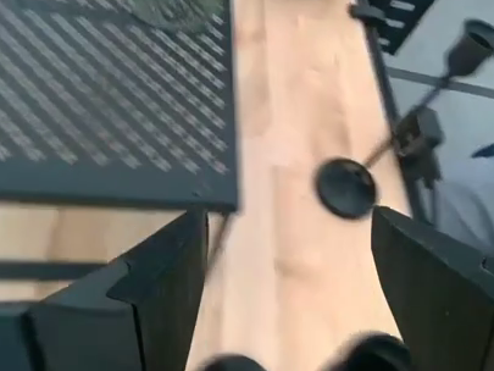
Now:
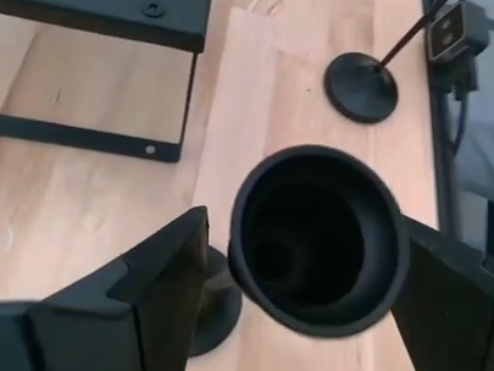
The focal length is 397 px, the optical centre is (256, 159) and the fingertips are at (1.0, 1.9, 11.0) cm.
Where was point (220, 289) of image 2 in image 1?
out of view
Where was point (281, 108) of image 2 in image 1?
[282, 218]
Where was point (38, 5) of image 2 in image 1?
[105, 200]
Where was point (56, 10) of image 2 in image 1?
[121, 202]
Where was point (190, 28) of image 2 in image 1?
[230, 201]
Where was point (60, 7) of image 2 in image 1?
[123, 200]
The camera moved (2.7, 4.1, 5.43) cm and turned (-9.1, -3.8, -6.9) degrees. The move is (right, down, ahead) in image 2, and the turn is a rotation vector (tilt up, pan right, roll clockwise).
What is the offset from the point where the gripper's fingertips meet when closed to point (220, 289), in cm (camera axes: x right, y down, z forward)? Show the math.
In image 1: out of view, so can't triangulate
Depth ≈ 24.8 cm
Right of the camera = (x - centre x) · depth / focal length = (220 - 256) · 24.8 / 397 = -2.2 cm
Down from the camera = (y - centre y) · depth / focal length = (289 - 159) · 24.8 / 397 = 8.1 cm
Offset = (right, down, depth) - fingertips = (-2.2, 8.1, 24.8) - (1.0, 1.9, 11.0) = (-3.2, 6.2, 13.8) cm
Between the fingers? no
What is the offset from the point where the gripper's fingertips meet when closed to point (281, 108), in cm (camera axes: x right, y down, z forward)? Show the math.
In image 1: (282, 218)
Lens distortion: small
Corrected for the turn = (282, 218) rotated by (9.1, 3.8, 6.9) degrees = (305, 159)
Shift in y = 159 - 108 = 51 px
Pixels from centre = 159 - 159 = 0 px
Depth = (focal length · move down - pixels from centre · move ahead) / shift = (397 · 4.1 - 0 · 5.43) / 51 = (1627.7 - 0) / 51 = 1627.7 / 51 = 31.9 cm
Right of the camera = (x - centre x) · depth / focal length = (281 - 256) · 31.9 / 397 = 2.0 cm
Down from the camera = (y - centre y) · depth / focal length = (108 - 159) · 31.9 / 397 = -4.1 cm
Offset = (right, down, depth) - fingertips = (2.0, -4.1, 31.9) - (1.0, 1.9, 11.0) = (1.0, -6.0, 20.9) cm
Between the fingers? no
